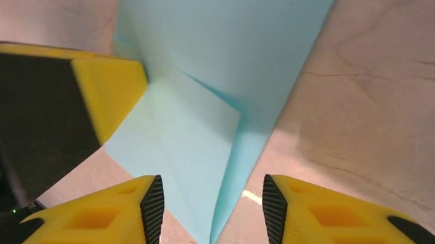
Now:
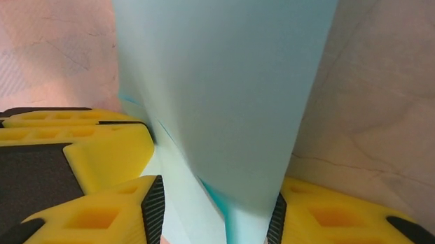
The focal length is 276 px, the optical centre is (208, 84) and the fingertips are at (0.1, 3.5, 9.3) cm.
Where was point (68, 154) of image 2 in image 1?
[76, 66]
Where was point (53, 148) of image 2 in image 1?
[60, 61]
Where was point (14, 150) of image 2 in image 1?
[20, 60]
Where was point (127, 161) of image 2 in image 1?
[123, 90]
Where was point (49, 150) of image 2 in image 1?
[57, 62]
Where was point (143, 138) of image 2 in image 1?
[139, 74]
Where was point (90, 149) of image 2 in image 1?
[95, 67]
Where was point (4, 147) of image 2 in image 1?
[10, 54]
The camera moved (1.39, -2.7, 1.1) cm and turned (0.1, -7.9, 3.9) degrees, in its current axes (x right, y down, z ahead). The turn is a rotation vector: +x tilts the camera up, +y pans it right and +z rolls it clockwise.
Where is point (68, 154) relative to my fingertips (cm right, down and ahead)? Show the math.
Same point in image 1: (76, 66)
Lens distortion: small
With the camera's turn undone = (76, 66) rotated by (-0.1, 7.9, -3.9) degrees = (119, 75)
Disparity in y = 75 - 154 = -79 px
Pixels from centre = 75 - 84 = -9 px
Depth = (focal length * move down - pixels from centre * move ahead) / disparity = (276 * (-2.7) - (-9) * 1.1) / (-79) = (-745.2 - (-9.9)) / (-79) = -735.3 / (-79) = 9.3 cm
Right of the camera = (x - centre x) * depth / focal length = (68 - 208) * 9.3 / 276 = -4.7 cm
Down from the camera = (y - centre y) * depth / focal length = (154 - 84) * 9.3 / 276 = 2.4 cm
Offset = (right, down, depth) - fingertips = (-4.7, 2.4, 9.3) - (0.1, 3.5, 9.3) = (-4.8, -1.1, 0.0) cm
If I closed now, would that point be between the fingertips? maybe
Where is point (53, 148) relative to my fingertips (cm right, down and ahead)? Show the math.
Same point in image 1: (60, 61)
Lens distortion: small
With the camera's turn undone = (60, 61) rotated by (-0.1, 7.9, -3.9) degrees = (105, 71)
Disparity in y = 71 - 148 = -77 px
Pixels from centre = 71 - 84 = -13 px
Depth = (focal length * move down - pixels from centre * move ahead) / disparity = (276 * (-2.7) - (-13) * 1.1) / (-77) = (-745.2 - (-14.3)) / (-77) = -730.9 / (-77) = 9.5 cm
Right of the camera = (x - centre x) * depth / focal length = (53 - 208) * 9.5 / 276 = -5.3 cm
Down from the camera = (y - centre y) * depth / focal length = (148 - 84) * 9.5 / 276 = 2.2 cm
Offset = (right, down, depth) - fingertips = (-5.3, 2.2, 9.5) - (0.1, 3.5, 9.3) = (-5.4, -1.3, 0.2) cm
If I closed now, would that point be between the fingertips? no
